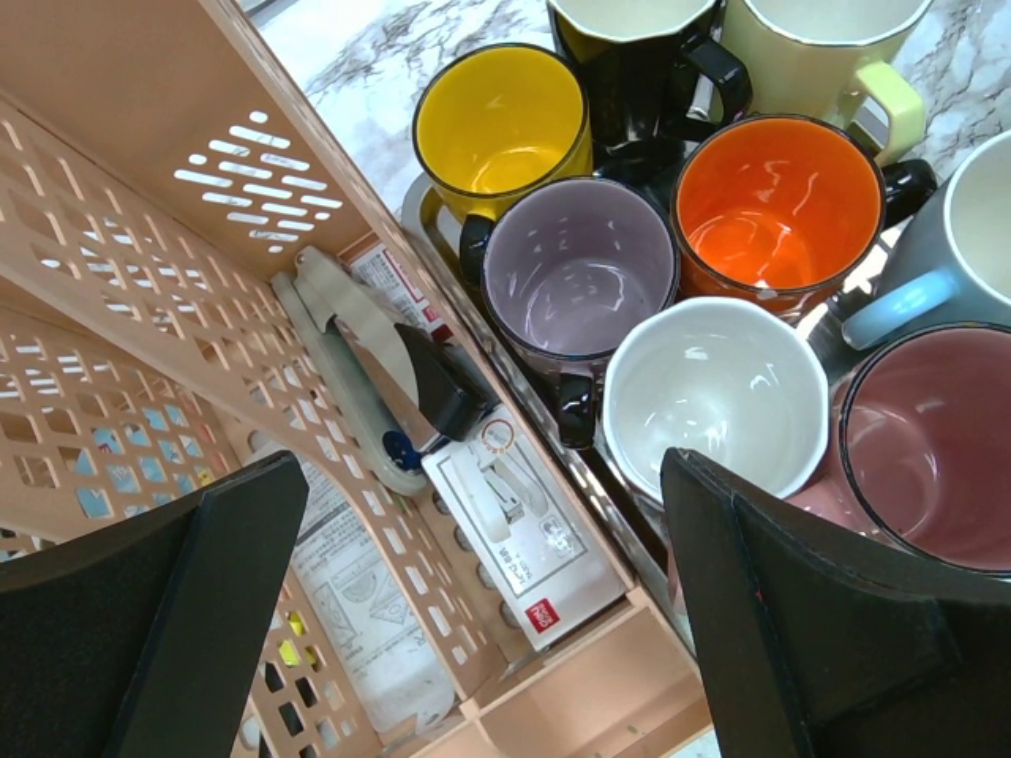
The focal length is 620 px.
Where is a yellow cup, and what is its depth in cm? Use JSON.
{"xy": [503, 114], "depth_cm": 35.0}
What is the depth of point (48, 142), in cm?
21.3
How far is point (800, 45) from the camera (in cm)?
25.3
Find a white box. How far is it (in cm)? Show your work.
Position in the image: (553, 575)
Opposite edges: (467, 437), (582, 621)
Size in pixels = √((582 − 467)² + (621 − 437)²) = 217 px
Physical size ≈ 10.4 cm
Depth = focal length × physical size ÷ size in pixels = 620 × 10.4 ÷ 217 = 29.7 cm
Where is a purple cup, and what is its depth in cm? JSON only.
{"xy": [580, 259], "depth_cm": 34.8}
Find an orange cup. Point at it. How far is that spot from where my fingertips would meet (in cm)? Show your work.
Where the fingertips would meet: pixel (481, 464), depth ≈ 14.9 cm
Orange cup: pixel (777, 206), depth ≈ 32.6 cm
Ahead = object depth − fingertip depth = 32.6 − 14.9 = 17.7 cm
Right of the fingertips ≈ 14.9 cm
Down from the fingertips ≈ -11.5 cm
Total distance = √(ahead² + right² + down²) = √(17.7² + 14.9² + (-11.5)²) = 25.8 cm
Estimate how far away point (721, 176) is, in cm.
30.6
